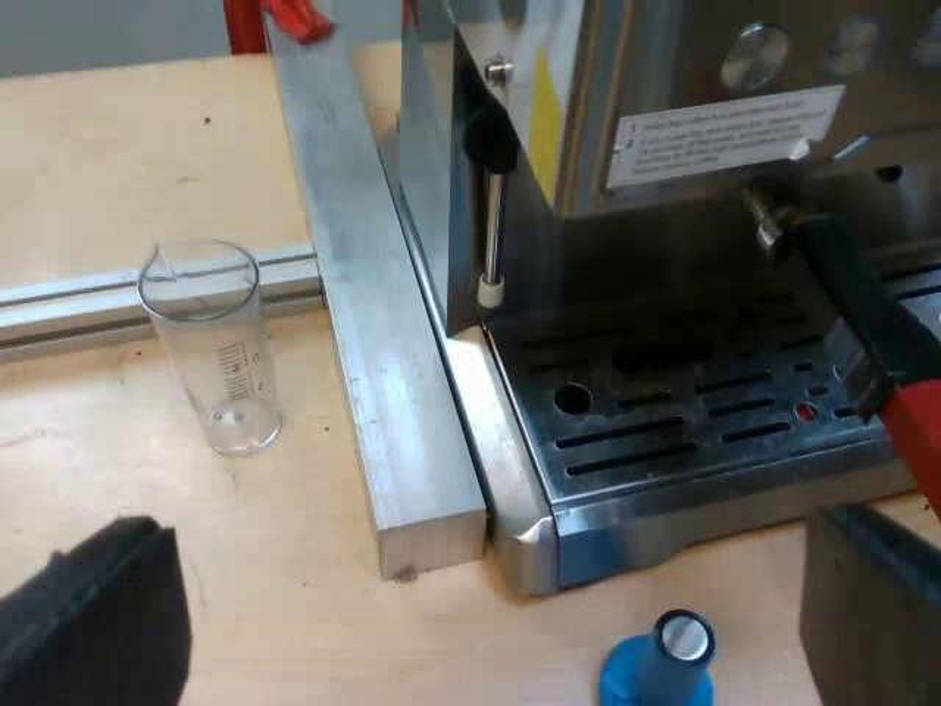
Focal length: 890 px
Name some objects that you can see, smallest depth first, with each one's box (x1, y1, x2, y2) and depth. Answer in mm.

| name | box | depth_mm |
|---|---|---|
| blue tamper | [600, 609, 716, 706] | 352 |
| metal bar | [266, 18, 487, 578] | 408 |
| clear measuring cup | [138, 240, 282, 454] | 434 |
| silver espresso machine | [390, 0, 941, 594] | 450 |
| metal bar | [0, 246, 323, 363] | 494 |

